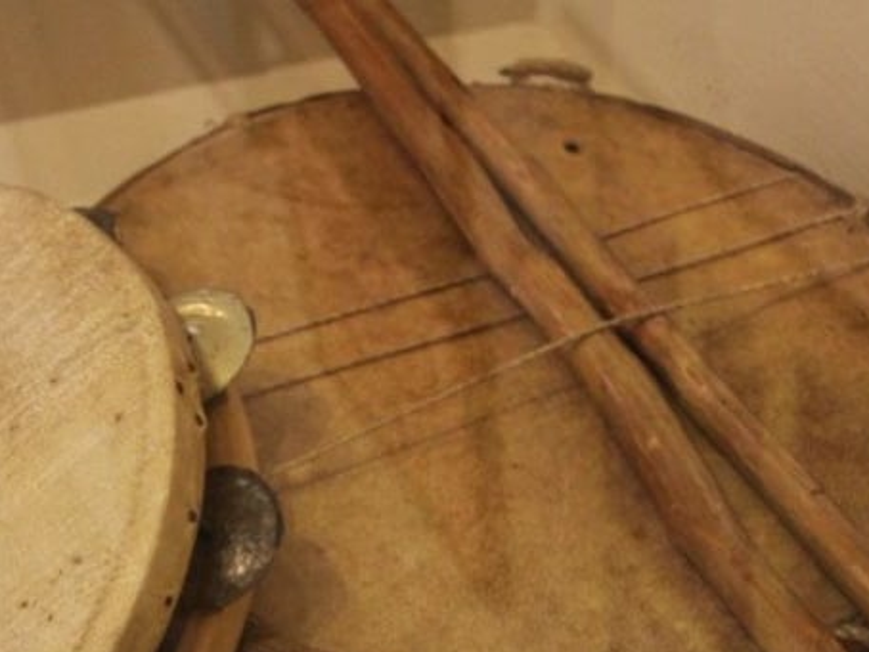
1. Is the metal jingle at (x=232, y=536) at a shallower depth than pixel (x=414, y=201)?
Options: No | Yes
Yes
2. Who's closer to the camera, pixel (x=133, y=563) or pixel (x=335, y=425)?
Options: pixel (x=133, y=563) | pixel (x=335, y=425)
pixel (x=133, y=563)
3. Work out how far the drum wooden shell is from the camera's viewpoint.
Options: 1414 millimetres | 733 millimetres
733 millimetres
4. So how far away from us is pixel (x=360, y=505) in this picture?
Options: 1536 millimetres | 736 millimetres
736 millimetres
5. The drum wooden shell at (x=544, y=509) and the metal jingle at (x=232, y=536): distance?
Options: 213 millimetres | 77 millimetres | 108 millimetres | 152 millimetres
108 millimetres
